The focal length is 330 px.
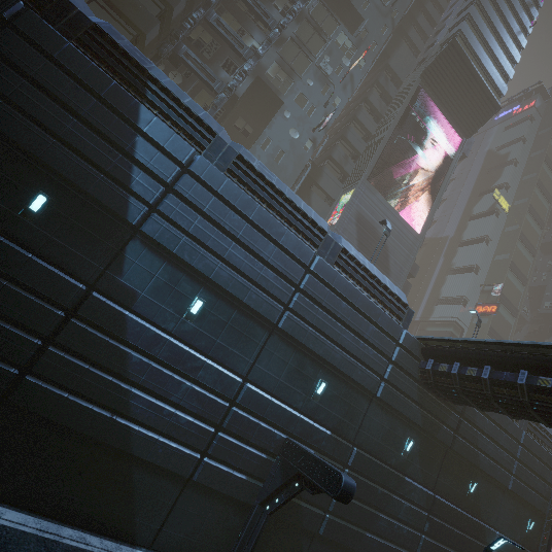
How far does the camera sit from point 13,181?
9.80 m

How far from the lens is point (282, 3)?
101 feet

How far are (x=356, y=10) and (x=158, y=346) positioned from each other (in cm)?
3981

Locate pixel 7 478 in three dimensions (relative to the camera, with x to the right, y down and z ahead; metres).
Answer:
(-7.27, 5.52, 8.79)

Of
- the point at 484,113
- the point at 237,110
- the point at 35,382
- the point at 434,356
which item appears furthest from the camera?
the point at 484,113

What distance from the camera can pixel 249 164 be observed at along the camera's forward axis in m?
13.6

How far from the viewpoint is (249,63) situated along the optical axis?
86.8 feet

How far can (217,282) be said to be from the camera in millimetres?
11886

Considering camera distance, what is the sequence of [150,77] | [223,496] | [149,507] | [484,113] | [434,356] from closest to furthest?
[149,507], [223,496], [150,77], [434,356], [484,113]

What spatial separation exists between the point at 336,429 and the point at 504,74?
45012mm

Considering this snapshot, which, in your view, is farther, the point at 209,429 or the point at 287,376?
the point at 287,376

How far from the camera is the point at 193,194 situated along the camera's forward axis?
39.0 feet

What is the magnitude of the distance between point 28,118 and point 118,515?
12.2 metres

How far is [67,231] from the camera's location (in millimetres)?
10221

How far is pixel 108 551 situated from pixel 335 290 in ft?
37.8

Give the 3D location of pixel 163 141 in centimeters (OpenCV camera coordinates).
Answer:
(-382, -452, 1165)

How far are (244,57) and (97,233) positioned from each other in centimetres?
2198

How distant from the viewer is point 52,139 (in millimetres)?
10187

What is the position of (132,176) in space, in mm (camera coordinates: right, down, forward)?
(-4646, -3174, 11054)

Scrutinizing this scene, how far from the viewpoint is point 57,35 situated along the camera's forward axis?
1063cm

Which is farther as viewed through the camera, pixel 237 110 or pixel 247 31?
pixel 237 110

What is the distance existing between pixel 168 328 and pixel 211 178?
555 cm

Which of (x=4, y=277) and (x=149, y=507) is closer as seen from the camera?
(x=4, y=277)
